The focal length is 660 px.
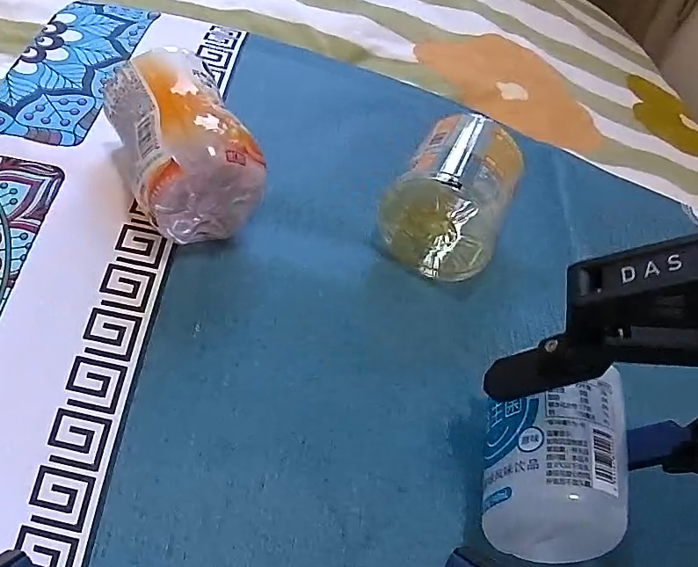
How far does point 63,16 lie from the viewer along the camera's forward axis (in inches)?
15.60

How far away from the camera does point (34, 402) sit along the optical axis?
0.762 ft

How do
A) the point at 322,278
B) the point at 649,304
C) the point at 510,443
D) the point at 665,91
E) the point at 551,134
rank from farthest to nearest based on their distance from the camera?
the point at 665,91 > the point at 551,134 > the point at 322,278 > the point at 510,443 > the point at 649,304

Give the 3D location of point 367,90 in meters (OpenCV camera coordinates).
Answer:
(0.016, -0.134, 0.444)

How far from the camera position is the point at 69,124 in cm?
33.2

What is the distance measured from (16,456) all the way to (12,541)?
0.035 m

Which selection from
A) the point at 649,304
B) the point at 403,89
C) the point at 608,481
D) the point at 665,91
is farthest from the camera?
the point at 665,91

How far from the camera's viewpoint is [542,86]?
0.941m

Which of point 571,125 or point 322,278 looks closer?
point 322,278

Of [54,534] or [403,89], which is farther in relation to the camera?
[403,89]

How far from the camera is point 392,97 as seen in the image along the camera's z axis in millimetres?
448

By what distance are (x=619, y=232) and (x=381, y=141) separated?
0.184m

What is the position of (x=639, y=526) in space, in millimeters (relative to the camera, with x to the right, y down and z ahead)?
(153, 115, 296)

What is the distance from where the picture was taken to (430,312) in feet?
1.083

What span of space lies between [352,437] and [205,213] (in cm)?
11.7

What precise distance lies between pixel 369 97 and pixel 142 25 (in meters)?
0.162

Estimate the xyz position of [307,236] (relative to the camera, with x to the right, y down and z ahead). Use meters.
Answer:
(-0.021, -0.024, 0.333)

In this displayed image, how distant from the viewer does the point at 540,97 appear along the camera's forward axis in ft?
3.011

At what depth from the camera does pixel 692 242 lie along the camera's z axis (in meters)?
0.190

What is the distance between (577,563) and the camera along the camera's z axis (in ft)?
0.879

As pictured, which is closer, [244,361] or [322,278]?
[244,361]

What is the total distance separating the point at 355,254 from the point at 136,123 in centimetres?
12.6

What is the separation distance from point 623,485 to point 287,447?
138 mm
